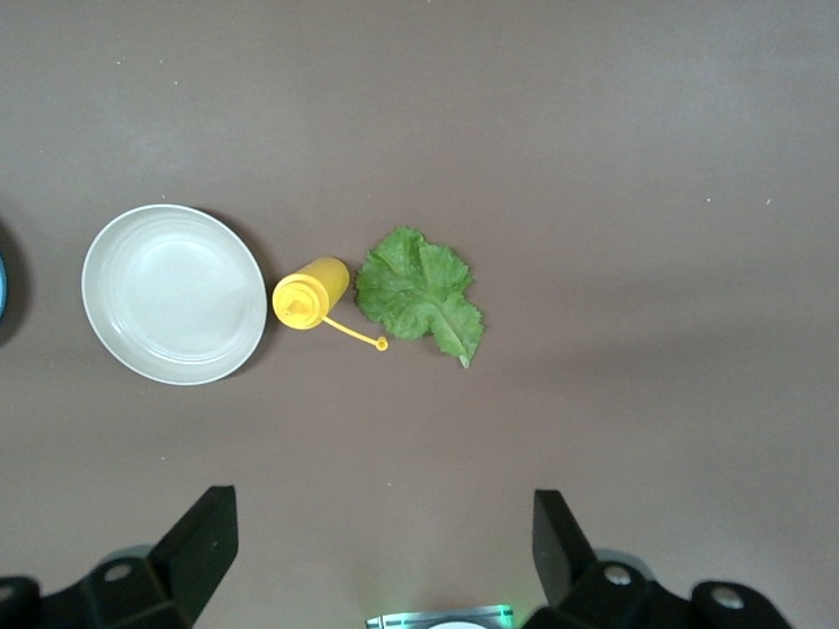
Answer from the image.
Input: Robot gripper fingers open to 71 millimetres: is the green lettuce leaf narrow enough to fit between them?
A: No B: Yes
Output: A: No
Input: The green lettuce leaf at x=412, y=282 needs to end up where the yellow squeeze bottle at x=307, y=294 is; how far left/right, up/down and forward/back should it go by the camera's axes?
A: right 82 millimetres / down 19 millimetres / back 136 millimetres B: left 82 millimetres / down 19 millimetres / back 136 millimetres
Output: B: left 82 millimetres / down 19 millimetres / back 136 millimetres
